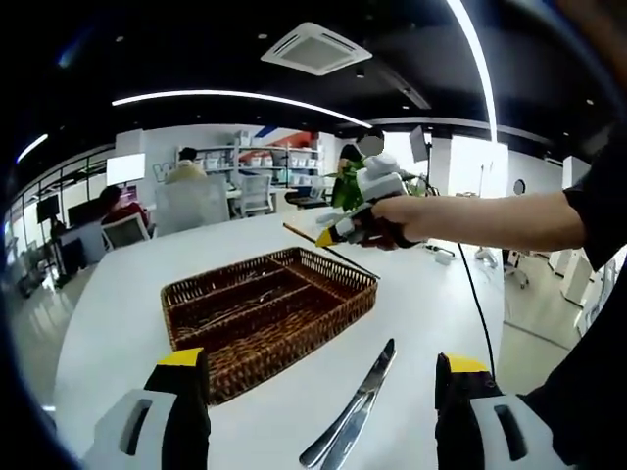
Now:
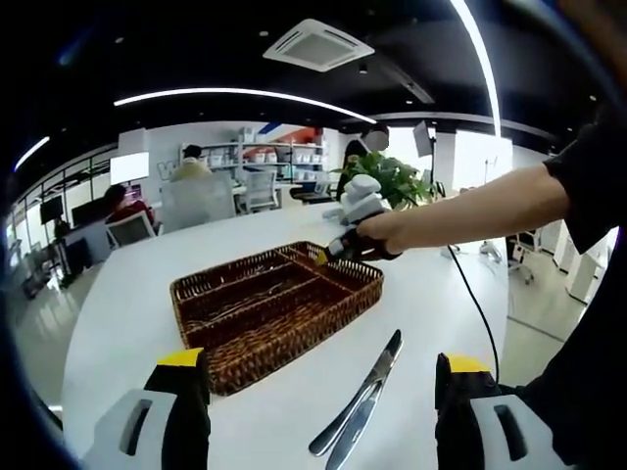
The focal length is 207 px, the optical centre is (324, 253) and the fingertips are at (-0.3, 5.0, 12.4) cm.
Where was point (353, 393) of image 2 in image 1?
[344, 405]
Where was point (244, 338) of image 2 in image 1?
[234, 346]
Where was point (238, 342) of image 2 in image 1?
[228, 350]
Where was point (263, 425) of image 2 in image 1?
[253, 435]
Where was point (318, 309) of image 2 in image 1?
[309, 318]
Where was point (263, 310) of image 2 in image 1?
[253, 318]
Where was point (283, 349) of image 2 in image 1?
[273, 358]
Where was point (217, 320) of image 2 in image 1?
[207, 328]
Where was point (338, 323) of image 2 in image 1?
[330, 332]
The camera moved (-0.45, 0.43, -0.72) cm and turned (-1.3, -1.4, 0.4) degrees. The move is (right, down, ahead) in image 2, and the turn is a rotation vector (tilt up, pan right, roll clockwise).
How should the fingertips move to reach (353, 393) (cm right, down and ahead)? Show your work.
In image 1: (344, 405)
Lens distortion: too large to triangulate
Estimated depth ≈ 20.1 cm
Right of the camera ≈ 3.4 cm
Down from the camera ≈ 16.4 cm
From the fingertips = (right, down, depth) - fingertips = (3.4, 16.4, 20.1) - (-0.3, 5.0, 12.4) = (3.7, 11.4, 7.7) cm
Between the fingers? no
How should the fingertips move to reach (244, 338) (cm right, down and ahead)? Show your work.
In image 1: (234, 346)
Lens distortion: too large to triangulate
Estimated depth ≈ 27.3 cm
Right of the camera ≈ -11.9 cm
Down from the camera ≈ 12.6 cm
From the fingertips = (right, down, depth) - fingertips = (-11.9, 12.6, 27.3) - (-0.3, 5.0, 12.4) = (-11.6, 7.6, 14.9) cm
Between the fingers? no
